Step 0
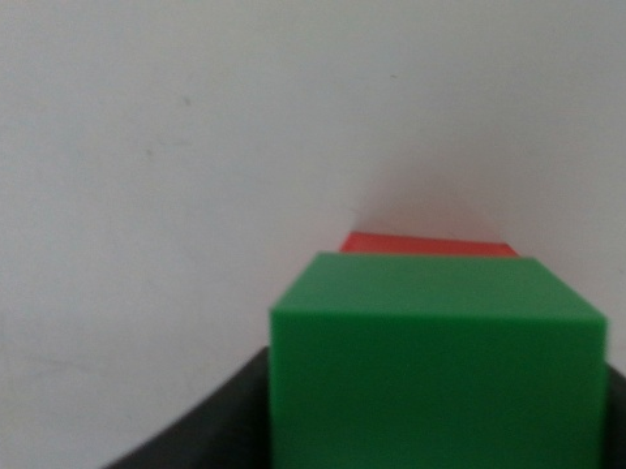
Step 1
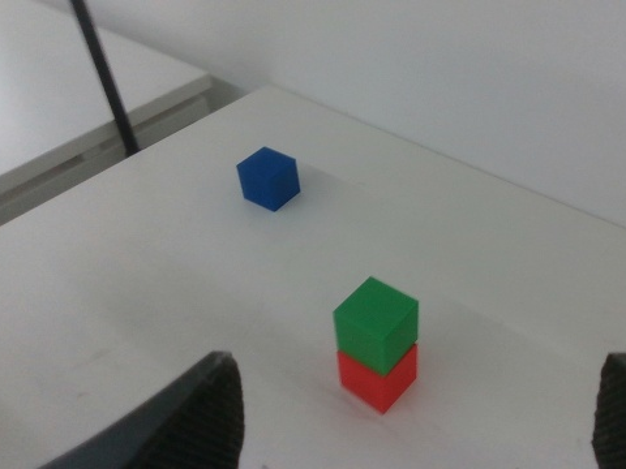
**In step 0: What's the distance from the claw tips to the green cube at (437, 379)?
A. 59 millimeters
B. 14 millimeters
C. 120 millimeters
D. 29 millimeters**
D. 29 millimeters

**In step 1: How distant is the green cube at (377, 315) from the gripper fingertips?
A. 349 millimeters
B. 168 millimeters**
A. 349 millimeters

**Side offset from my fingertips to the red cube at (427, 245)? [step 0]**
right by 4 millimeters

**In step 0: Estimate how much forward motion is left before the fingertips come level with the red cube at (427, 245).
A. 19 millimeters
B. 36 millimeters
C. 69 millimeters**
C. 69 millimeters

